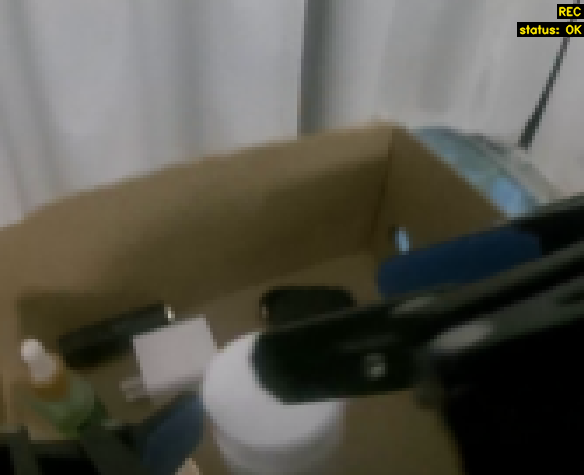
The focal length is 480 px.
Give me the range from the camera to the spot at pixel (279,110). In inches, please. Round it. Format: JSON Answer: {"answer_in": 41}
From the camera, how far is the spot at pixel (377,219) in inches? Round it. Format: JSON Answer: {"answer_in": 16}
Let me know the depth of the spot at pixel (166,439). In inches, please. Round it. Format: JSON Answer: {"answer_in": 4}
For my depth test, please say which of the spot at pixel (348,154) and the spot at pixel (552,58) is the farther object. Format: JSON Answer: {"answer": "spot at pixel (552,58)"}
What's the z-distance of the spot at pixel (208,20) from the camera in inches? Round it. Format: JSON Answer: {"answer_in": 35}
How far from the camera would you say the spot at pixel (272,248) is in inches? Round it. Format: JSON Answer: {"answer_in": 14}
